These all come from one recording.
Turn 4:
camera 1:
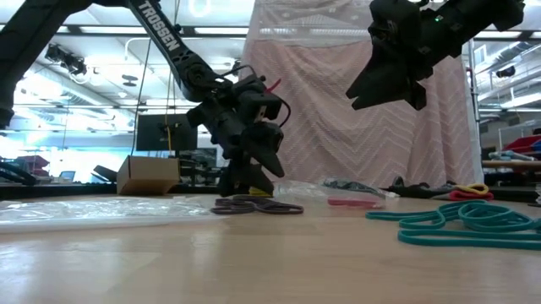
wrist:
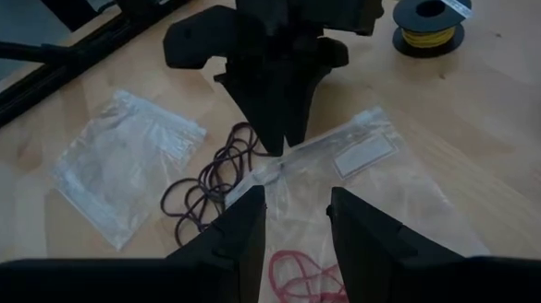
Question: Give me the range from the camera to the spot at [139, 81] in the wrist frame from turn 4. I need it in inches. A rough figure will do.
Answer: Looks like 18 in.

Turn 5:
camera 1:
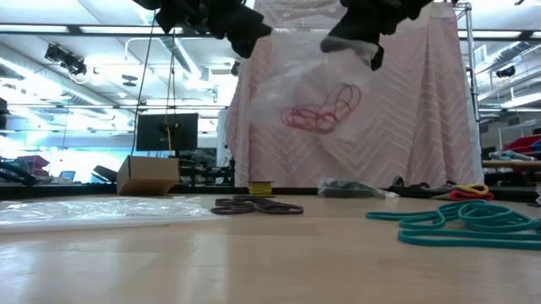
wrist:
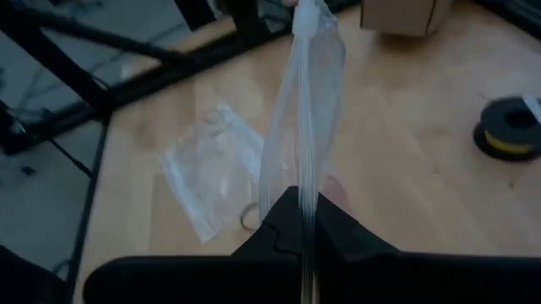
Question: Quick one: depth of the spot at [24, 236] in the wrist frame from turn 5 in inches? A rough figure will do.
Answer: Looks like 58 in.

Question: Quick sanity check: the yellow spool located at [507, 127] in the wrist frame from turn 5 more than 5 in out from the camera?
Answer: yes

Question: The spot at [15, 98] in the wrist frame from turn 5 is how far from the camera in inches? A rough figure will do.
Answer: Somewhere near 103 in.

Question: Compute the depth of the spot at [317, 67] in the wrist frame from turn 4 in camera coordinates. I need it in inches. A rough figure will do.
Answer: It's roughly 10 in from the lens.

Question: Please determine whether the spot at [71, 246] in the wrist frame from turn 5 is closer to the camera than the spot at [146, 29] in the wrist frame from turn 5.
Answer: yes

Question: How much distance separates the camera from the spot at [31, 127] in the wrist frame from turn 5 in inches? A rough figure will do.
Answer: About 25 in from the camera.

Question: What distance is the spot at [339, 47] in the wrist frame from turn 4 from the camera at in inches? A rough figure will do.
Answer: 11 in, roughly.

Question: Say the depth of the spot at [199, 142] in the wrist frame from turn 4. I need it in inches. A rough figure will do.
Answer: I'd say 13 in.

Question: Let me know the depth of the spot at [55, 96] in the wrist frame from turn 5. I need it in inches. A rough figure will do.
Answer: About 93 in.

